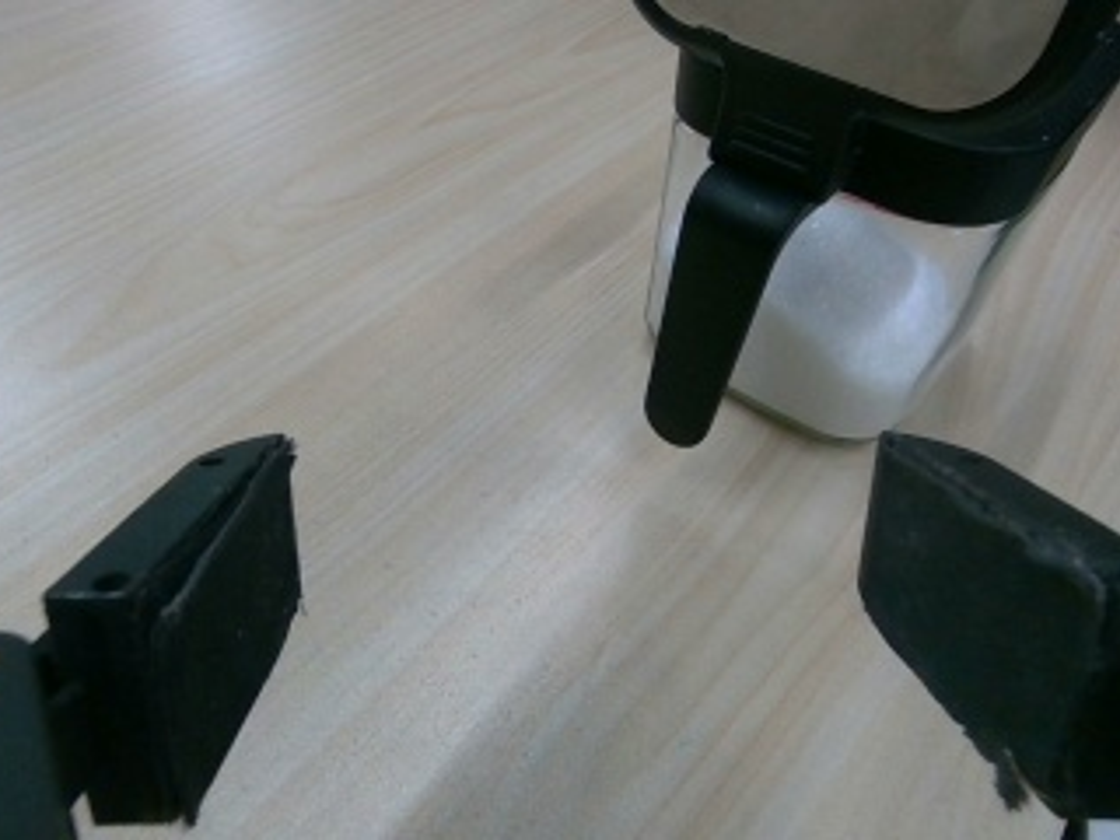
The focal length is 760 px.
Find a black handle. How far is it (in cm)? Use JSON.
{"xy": [740, 218], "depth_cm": 13.3}
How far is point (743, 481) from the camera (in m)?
0.182
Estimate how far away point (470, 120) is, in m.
0.292
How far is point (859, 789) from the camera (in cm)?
13.7
